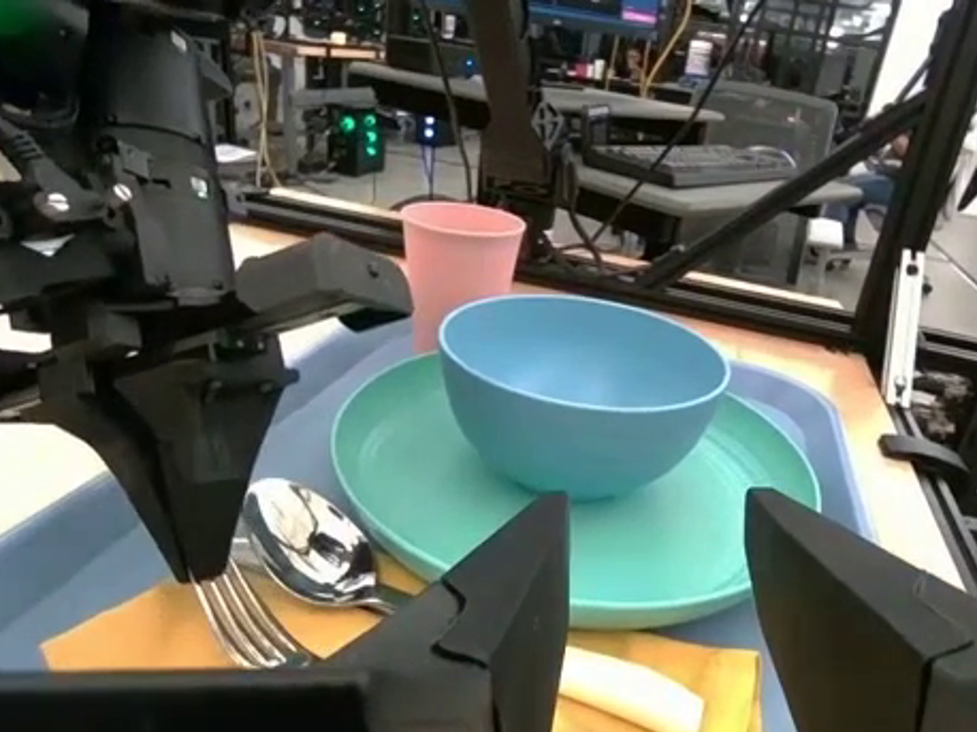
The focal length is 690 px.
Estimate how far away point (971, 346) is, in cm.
68.4
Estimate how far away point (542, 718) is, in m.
0.081
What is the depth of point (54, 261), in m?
0.193
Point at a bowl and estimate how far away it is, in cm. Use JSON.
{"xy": [585, 383], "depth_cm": 42.0}
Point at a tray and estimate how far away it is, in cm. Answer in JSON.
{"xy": [73, 562], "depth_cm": 27.9}
